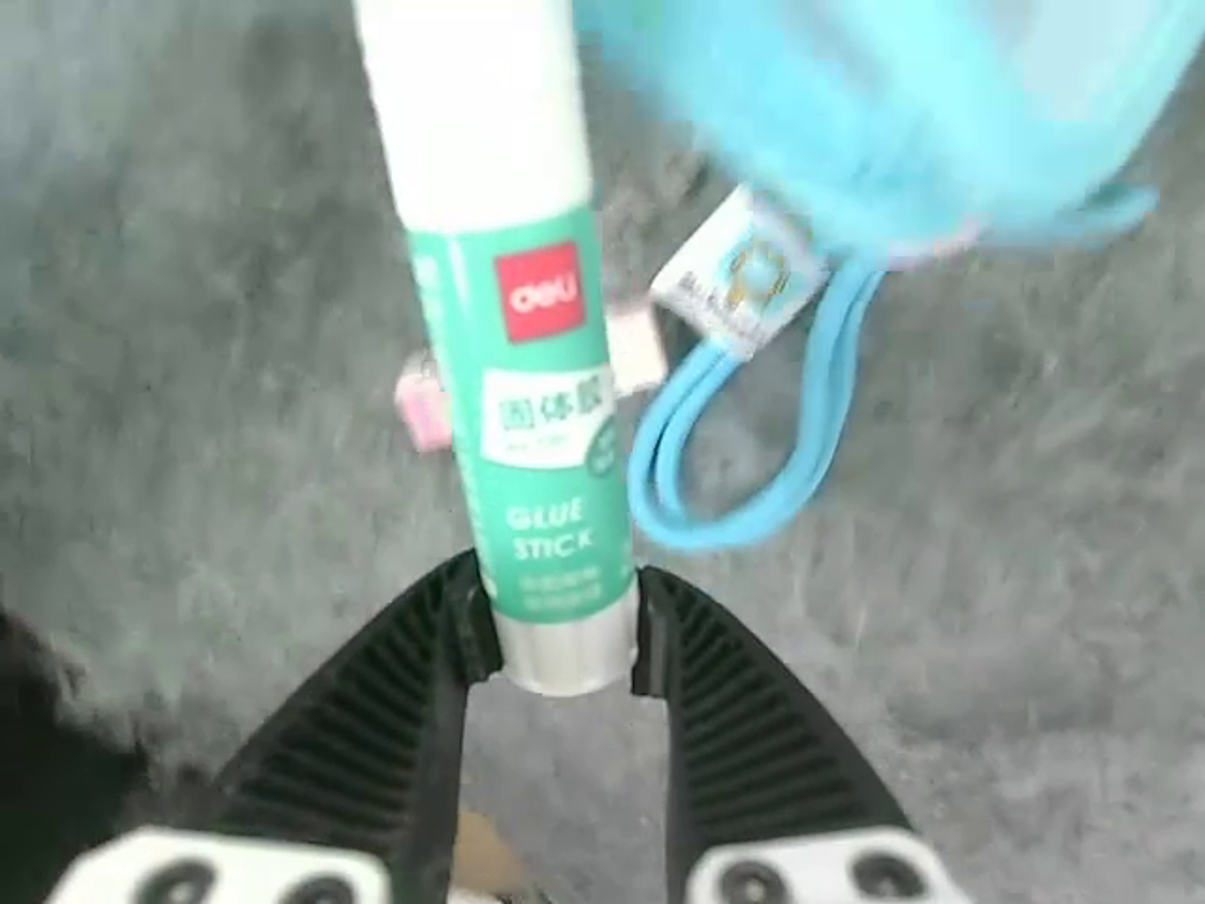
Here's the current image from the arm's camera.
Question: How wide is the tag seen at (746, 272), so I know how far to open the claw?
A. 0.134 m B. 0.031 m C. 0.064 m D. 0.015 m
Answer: B

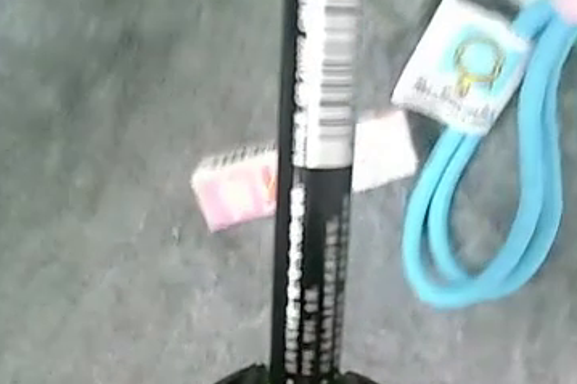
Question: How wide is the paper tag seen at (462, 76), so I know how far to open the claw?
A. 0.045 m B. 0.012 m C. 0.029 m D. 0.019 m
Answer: C

